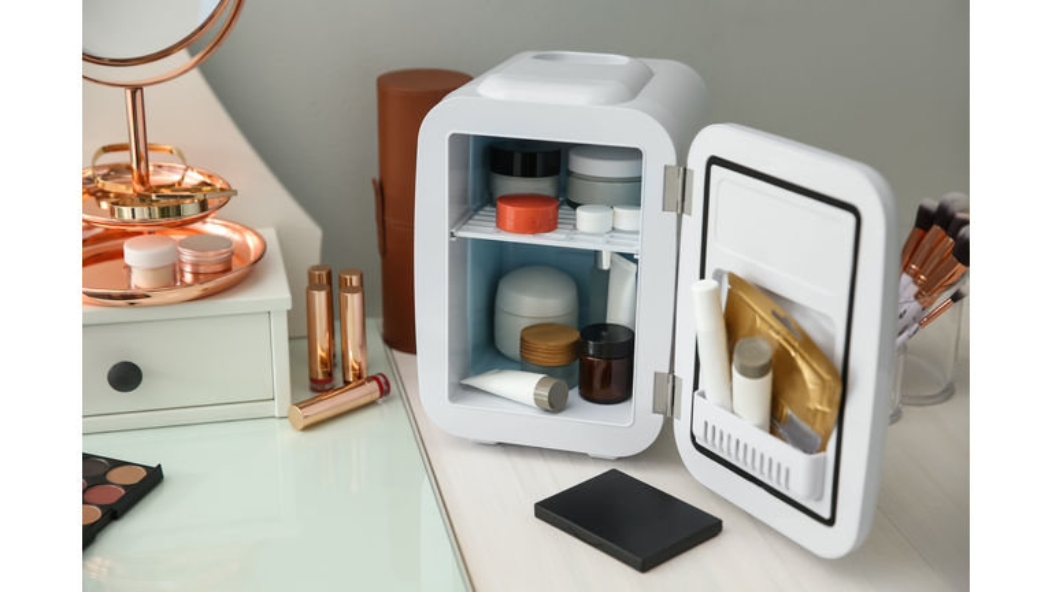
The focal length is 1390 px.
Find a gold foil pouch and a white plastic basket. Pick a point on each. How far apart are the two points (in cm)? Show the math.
Gold foil pouch: pixel (788, 361), depth ≈ 87.2 cm
White plastic basket: pixel (758, 451), depth ≈ 89.8 cm
Difference across the image ≈ 6.2 cm
Depth difference = 89.8 - 87.2 = 2.6 cm
Total distance = √(difference across the image² + depth difference²) = √(6.2² + 2.6²) = 6.7 cm
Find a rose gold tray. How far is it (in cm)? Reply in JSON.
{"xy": [115, 277], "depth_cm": 108.4}
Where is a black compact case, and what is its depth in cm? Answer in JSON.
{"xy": [628, 520], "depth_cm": 94.1}
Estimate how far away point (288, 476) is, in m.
1.016
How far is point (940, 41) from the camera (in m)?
1.320
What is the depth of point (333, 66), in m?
1.218
